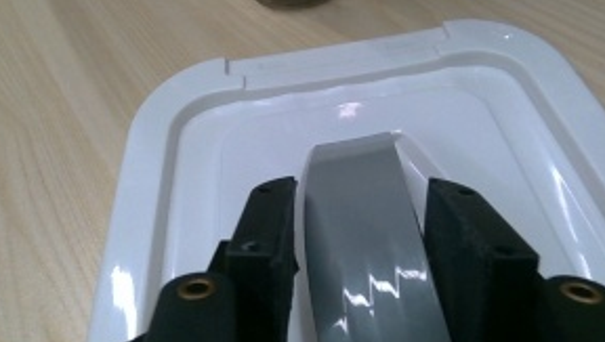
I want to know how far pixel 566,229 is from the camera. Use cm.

Pixel 566,229 sits about 14 centimeters away.

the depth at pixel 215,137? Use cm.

About 17 centimeters from the camera.

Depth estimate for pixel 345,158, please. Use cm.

Close to 10 centimeters.

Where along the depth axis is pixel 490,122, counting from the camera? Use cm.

Its depth is about 17 centimeters.

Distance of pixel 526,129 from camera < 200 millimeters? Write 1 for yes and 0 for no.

1

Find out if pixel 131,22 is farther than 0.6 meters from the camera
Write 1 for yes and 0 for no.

0

